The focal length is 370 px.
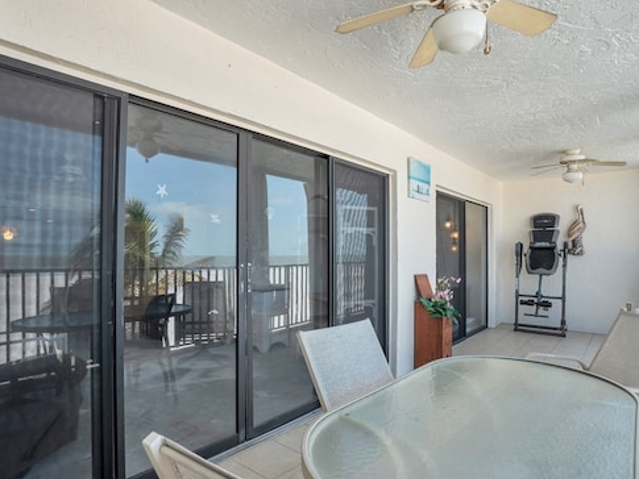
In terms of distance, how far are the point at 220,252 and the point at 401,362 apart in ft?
8.33

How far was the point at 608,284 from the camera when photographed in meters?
6.40

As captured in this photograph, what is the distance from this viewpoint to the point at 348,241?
357 cm

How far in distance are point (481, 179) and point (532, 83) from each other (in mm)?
3460

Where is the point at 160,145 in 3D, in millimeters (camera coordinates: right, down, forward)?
(-948, -555, 2107)

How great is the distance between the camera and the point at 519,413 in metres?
1.55

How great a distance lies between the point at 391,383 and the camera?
1782mm

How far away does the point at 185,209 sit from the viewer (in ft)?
7.26

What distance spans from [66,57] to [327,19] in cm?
138

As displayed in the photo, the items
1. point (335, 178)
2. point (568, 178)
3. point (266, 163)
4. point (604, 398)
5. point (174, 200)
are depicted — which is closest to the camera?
point (604, 398)

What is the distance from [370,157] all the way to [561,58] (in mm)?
1556

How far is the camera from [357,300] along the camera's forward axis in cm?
368

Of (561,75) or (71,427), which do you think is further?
(561,75)

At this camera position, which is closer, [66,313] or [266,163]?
[66,313]

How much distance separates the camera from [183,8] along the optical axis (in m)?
2.01

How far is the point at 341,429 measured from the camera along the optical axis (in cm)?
134

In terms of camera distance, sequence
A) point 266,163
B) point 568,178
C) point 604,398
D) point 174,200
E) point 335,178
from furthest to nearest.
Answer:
point 568,178 → point 335,178 → point 266,163 → point 174,200 → point 604,398

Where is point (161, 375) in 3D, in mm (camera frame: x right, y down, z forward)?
(-960, 826, 2112)

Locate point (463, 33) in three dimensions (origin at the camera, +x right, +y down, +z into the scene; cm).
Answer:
(61, -89, 168)

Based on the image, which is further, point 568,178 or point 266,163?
point 568,178

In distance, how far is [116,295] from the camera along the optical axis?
6.08 ft

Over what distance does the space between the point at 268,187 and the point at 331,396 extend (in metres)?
1.64

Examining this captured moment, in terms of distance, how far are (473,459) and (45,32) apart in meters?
2.40
